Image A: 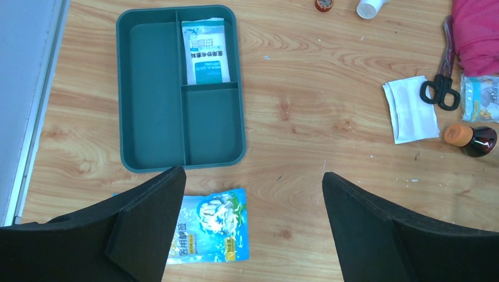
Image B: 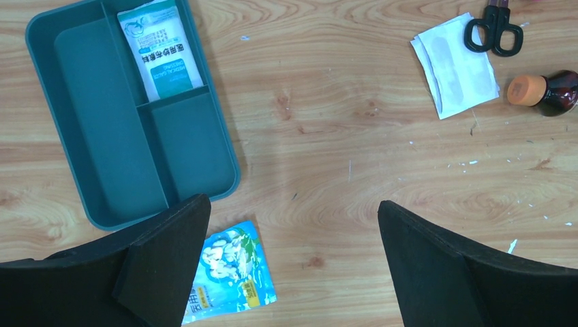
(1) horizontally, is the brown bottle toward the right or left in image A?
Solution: Right
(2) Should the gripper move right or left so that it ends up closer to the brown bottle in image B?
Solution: Right
